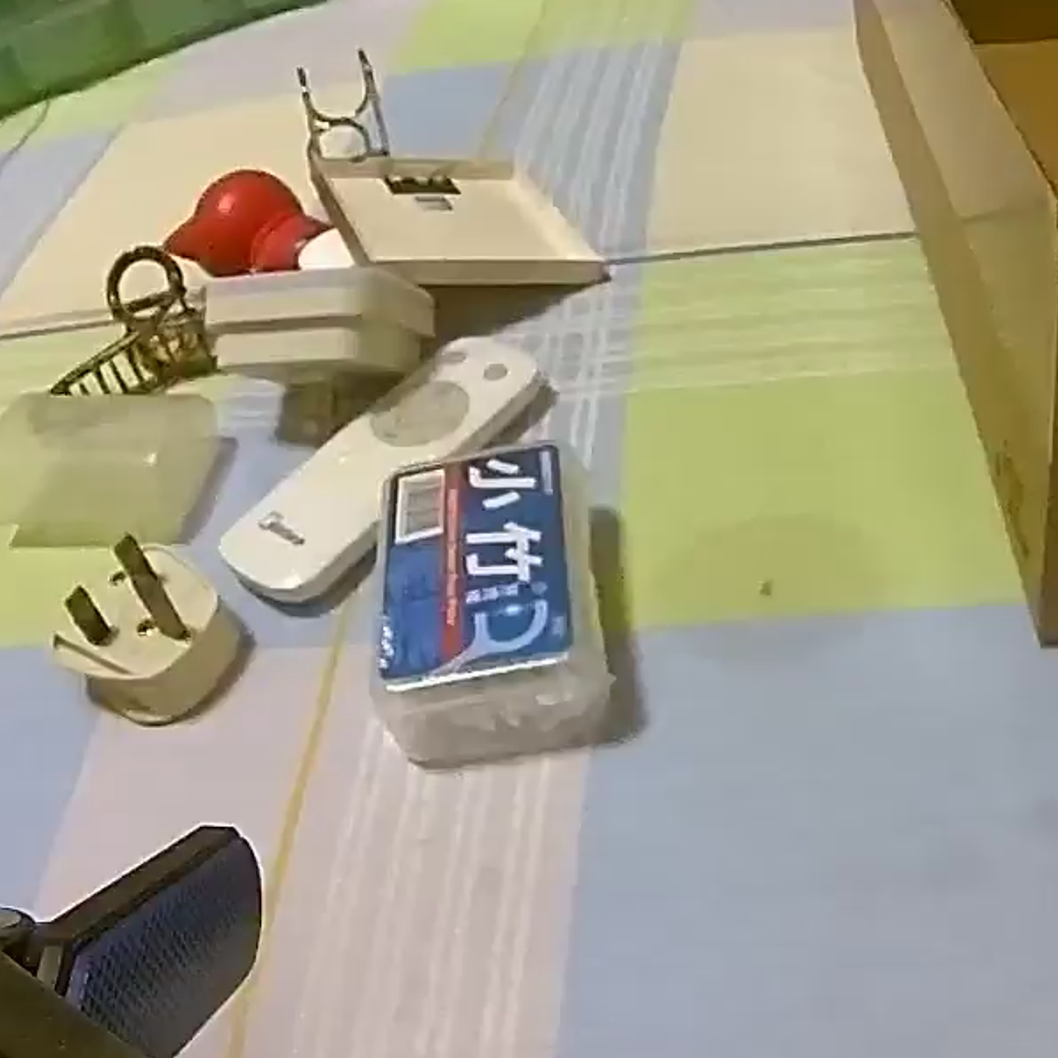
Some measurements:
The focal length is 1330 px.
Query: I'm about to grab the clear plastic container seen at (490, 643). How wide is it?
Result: ~0.05 m
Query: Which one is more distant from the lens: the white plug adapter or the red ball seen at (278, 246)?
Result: the red ball
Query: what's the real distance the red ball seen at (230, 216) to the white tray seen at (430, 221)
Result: ~0.08 m
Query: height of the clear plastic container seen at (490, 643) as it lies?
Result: ~0.03 m
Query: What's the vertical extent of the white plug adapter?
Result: ~0.03 m
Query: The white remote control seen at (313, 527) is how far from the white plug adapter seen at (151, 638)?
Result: ~0.06 m
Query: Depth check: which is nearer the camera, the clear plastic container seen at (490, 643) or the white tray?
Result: the clear plastic container
